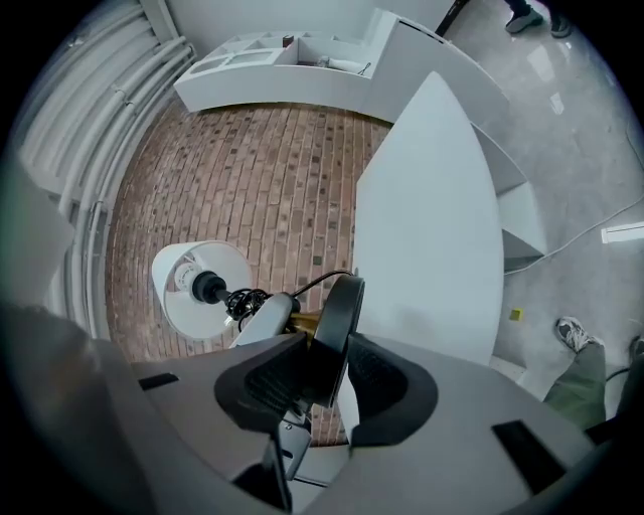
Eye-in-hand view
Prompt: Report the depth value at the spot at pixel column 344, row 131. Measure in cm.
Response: The depth is 78.7 cm.

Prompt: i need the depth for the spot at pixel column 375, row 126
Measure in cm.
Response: I'd say 82.5 cm.

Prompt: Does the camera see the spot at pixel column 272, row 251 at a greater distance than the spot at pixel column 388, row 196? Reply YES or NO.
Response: YES

